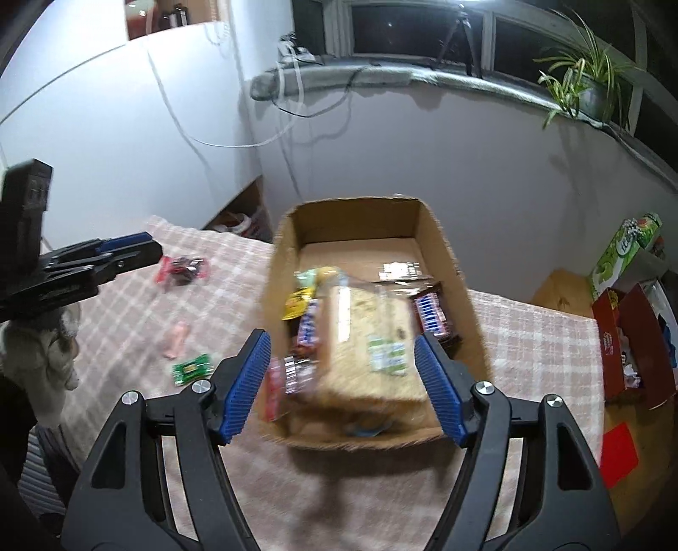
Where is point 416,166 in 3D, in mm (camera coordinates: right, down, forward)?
(182, -241, 573)

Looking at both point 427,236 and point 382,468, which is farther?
point 427,236

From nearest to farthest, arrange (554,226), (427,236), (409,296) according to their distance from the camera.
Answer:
(409,296) < (427,236) < (554,226)

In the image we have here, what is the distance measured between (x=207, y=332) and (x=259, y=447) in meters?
0.142

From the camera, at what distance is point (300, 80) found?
1.644ft

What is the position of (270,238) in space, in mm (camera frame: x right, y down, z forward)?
(-268, -111, 974)

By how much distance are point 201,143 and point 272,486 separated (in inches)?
26.23

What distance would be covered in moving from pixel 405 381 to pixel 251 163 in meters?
0.744

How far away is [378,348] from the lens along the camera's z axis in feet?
0.611

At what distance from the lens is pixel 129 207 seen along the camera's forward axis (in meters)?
0.386

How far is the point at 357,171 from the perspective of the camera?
0.647 m

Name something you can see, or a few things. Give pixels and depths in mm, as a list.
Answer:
- bench (529, 339): 225 mm
- box (440, 254): 257 mm

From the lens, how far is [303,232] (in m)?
0.330

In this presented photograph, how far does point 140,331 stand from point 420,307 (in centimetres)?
34.6

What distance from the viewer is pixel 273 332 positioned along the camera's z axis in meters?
0.213

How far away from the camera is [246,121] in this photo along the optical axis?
2.067ft

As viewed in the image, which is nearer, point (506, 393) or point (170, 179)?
point (506, 393)

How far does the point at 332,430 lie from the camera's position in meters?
0.187
